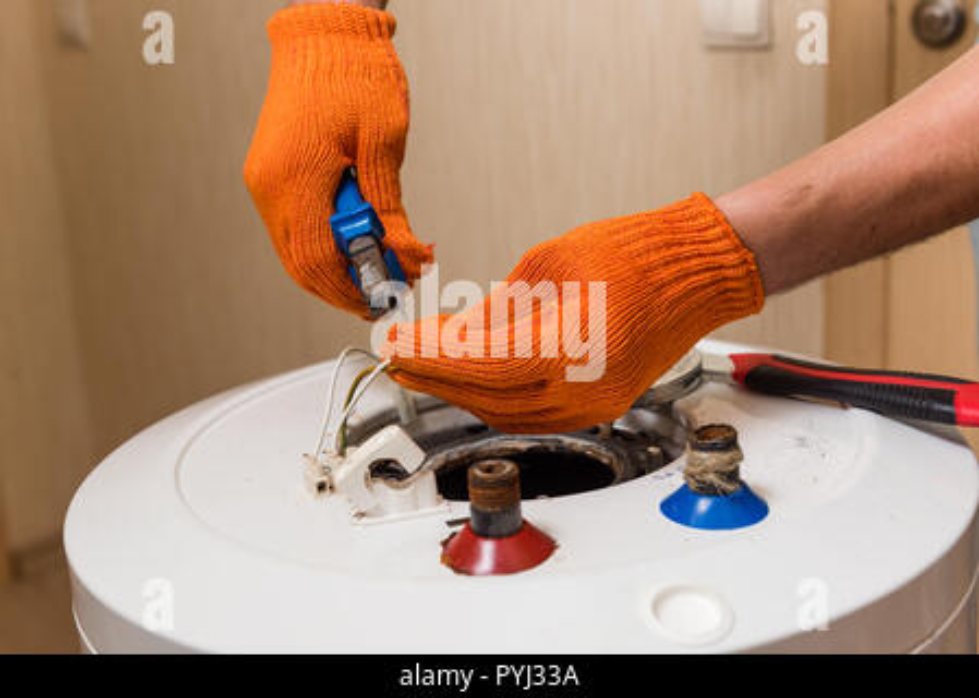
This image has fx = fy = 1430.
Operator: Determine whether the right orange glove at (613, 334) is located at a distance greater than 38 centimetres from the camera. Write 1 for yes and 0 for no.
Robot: 1
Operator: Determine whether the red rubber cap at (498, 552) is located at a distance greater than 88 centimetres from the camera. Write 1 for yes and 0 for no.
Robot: 0
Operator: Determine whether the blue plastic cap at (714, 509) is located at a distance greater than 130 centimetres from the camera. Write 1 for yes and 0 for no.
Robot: 0
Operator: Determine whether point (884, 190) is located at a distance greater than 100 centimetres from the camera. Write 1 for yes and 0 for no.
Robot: 0
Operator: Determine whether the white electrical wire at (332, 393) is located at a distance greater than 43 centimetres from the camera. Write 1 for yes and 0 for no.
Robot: 1
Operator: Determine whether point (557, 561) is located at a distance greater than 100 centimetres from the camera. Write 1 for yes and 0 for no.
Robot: 0
